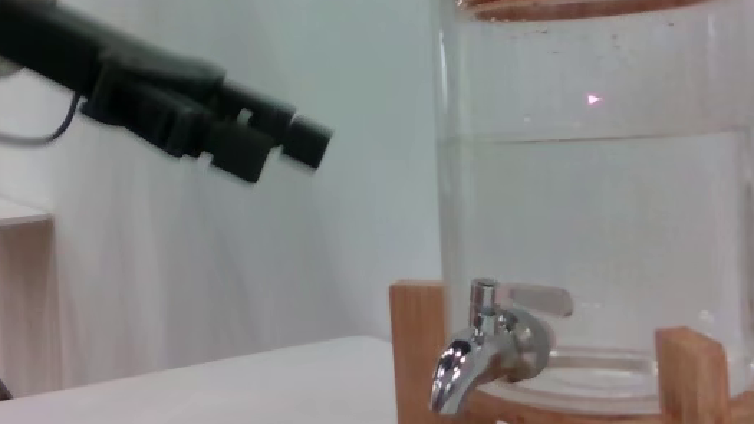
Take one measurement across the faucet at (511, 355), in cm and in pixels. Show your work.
Real span: about 4.4 cm
Opposite edges: (458, 333), (543, 369)
Apparent span = sqrt((543 - 458)^2 + (369 - 333)^2) = 92 px
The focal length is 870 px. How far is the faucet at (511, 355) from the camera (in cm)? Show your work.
Depth = focal length * real span / apparent span = 870 * 4.4 / 92 = 41.6 cm
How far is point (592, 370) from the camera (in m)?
0.395
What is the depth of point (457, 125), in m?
0.430
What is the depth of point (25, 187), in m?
2.249
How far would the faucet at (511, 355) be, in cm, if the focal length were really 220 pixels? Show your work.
Depth = focal length * real span / apparent span = 220 * 4.4 / 92 = 10.5 cm
